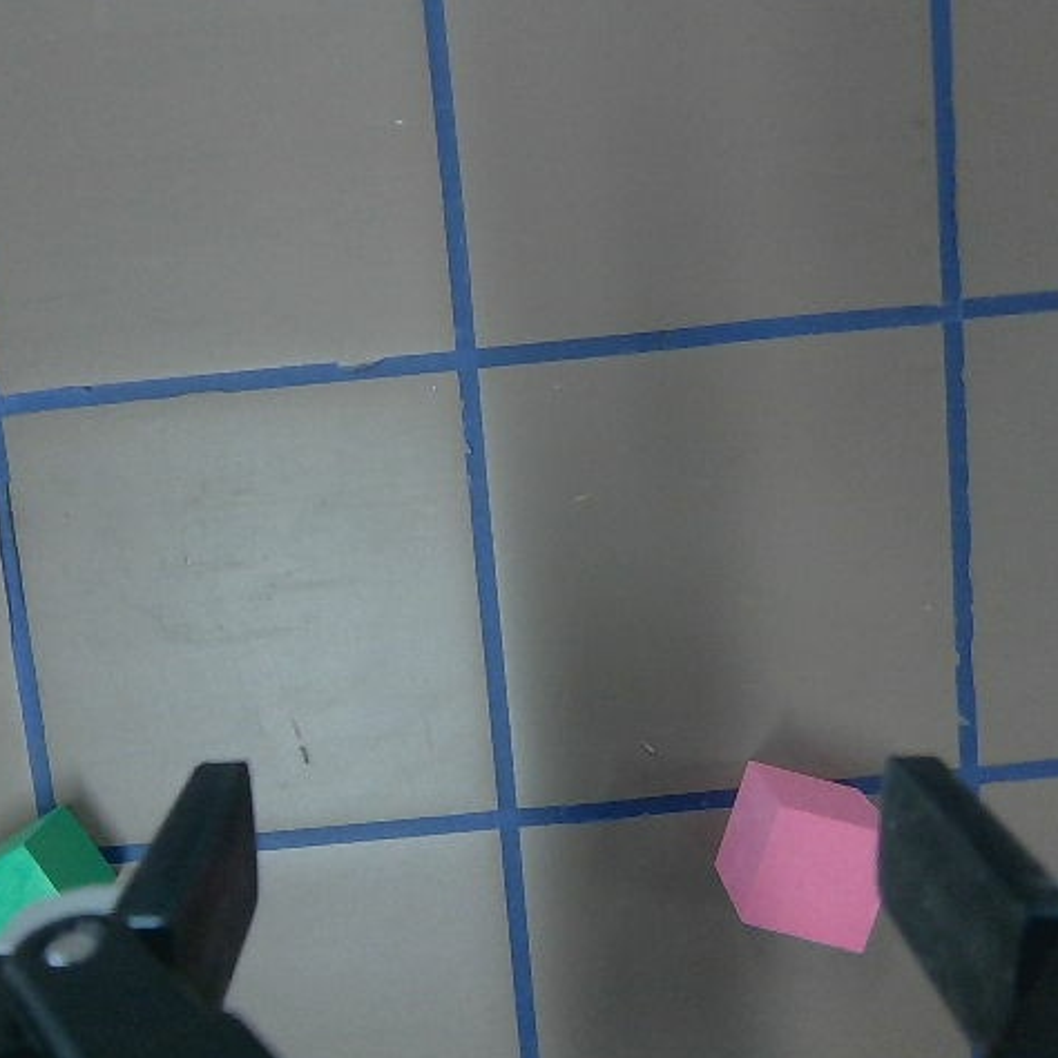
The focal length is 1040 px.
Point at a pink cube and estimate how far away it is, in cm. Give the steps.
Pixel: (797, 853)
Opposite edges: (784, 931), (824, 782)
Apparent size = √((824 − 784)² + (931 − 782)²) = 154 px
Physical size ≈ 7.3 cm
Depth = focal length × physical size / apparent size = 1040 × 7.3 / 154 = 49.3 cm
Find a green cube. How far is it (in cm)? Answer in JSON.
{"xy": [50, 858], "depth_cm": 50.3}
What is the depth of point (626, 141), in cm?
49.7
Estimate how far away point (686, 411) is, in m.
0.512
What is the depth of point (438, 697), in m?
0.529
